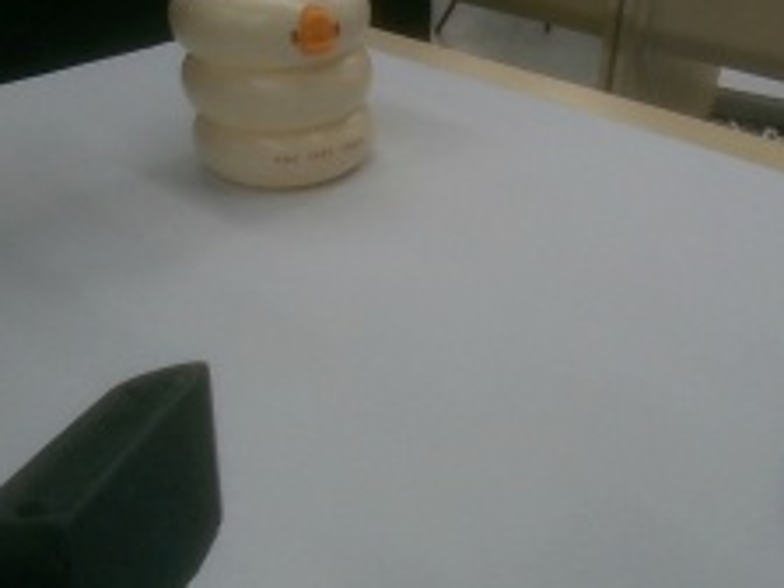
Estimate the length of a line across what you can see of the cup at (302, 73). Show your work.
Actual span: about 9.9 cm
Endpoints: (182, 77), (370, 72)
Apparent span = sqrt((370 - 182)^2 + (77 - 72)^2) = 188 px
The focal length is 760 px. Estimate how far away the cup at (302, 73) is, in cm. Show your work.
Depth = focal length * actual span / apparent span = 760 * 9.9 / 188 = 40.0 cm
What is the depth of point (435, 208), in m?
0.404
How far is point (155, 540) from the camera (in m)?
0.080
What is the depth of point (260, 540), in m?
0.235
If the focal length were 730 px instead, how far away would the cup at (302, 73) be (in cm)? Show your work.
Depth = focal length * actual span / apparent span = 730 * 9.9 / 188 = 38.4 cm
